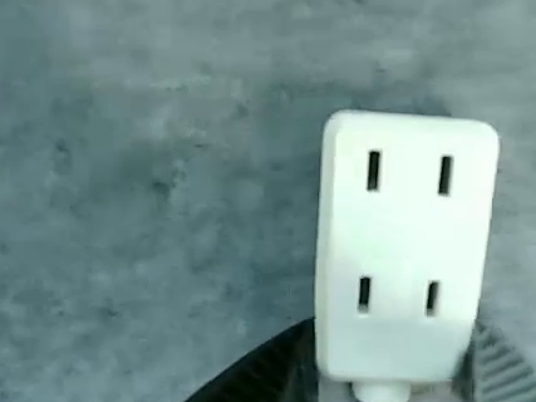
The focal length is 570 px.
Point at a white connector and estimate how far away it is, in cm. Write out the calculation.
Location: (406, 180)
Endpoints: (318, 255), (482, 266)
Size in the image = √((482 − 318)² + (266 − 255)²) = 164 px
Actual size ≈ 3.1 cm
Distance from the camera = focal length × actual size ÷ size in the image = 570 × 3.1 ÷ 164 = 10.8 cm
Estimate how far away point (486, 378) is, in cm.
10.5
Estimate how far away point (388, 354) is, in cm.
11.2
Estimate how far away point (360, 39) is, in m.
0.11
